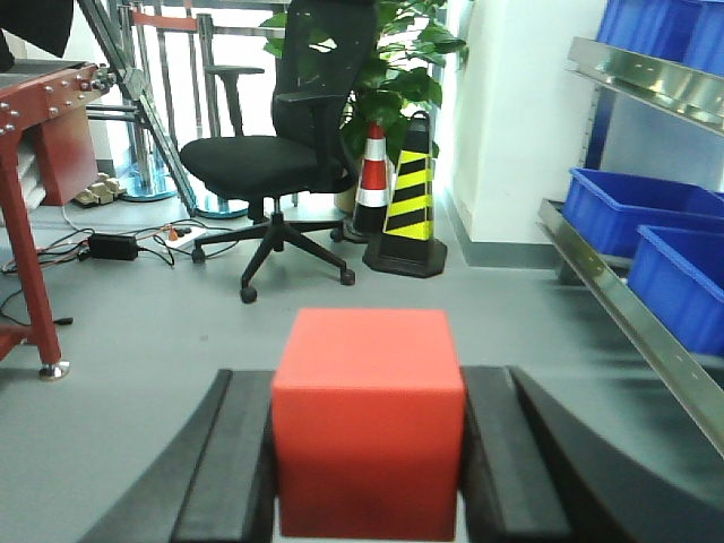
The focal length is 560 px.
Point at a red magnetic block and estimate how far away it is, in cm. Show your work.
Location: (368, 389)
Opposite edges: (272, 421), (461, 426)
Apparent span = sqrt((461 - 272)^2 + (426 - 421)^2) = 189 px
Real span: about 3.0 cm
Depth = focal length * real span / apparent span = 560 * 3.0 / 189 = 8.9 cm
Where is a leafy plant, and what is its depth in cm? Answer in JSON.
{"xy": [396, 84], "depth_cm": 227.6}
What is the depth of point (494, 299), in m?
2.047
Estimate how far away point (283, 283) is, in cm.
209.4
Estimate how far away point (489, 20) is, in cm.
204.8
